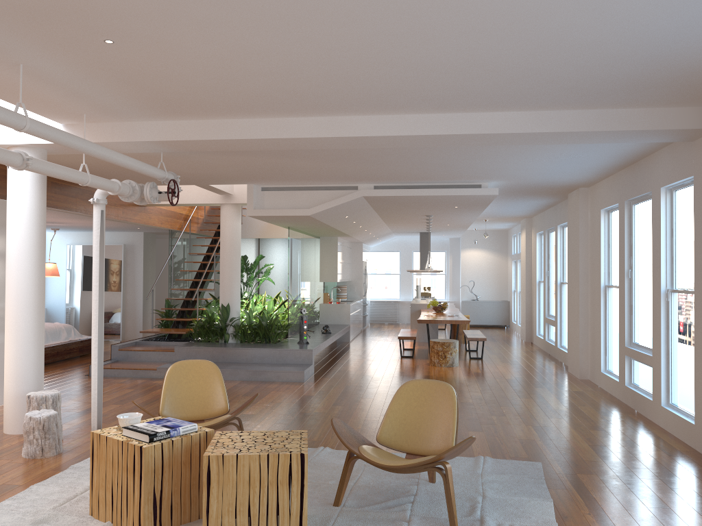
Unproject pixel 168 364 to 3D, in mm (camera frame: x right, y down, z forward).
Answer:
(-2608, 1459, 8713)

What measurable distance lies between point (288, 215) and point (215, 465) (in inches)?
215

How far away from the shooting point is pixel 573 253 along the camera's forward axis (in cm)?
895

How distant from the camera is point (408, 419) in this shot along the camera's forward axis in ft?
13.6

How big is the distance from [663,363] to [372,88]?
397cm

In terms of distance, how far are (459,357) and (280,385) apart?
3.95 m

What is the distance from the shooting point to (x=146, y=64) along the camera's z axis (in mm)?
3862

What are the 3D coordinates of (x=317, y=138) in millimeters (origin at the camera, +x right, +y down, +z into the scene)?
(-288, -1061, 5157)

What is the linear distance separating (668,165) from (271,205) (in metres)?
4.97

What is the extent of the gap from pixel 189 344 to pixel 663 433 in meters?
6.49

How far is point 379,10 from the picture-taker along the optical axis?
3.05 meters

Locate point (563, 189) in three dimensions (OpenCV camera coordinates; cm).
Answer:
(307, -106, 877)

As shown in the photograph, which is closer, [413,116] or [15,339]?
[413,116]

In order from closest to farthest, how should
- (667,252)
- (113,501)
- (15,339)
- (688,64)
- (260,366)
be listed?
1. (113,501)
2. (688,64)
3. (15,339)
4. (667,252)
5. (260,366)

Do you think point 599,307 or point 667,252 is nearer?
point 667,252

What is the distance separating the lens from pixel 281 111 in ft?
16.3

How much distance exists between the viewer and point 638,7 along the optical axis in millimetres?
2999

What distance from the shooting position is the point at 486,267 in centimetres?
1722

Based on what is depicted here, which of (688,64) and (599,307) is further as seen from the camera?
(599,307)

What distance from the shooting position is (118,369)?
854 cm

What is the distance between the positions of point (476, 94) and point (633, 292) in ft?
12.2

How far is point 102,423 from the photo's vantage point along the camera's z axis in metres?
5.92

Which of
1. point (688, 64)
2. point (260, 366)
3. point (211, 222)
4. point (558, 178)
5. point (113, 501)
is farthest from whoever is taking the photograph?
point (211, 222)
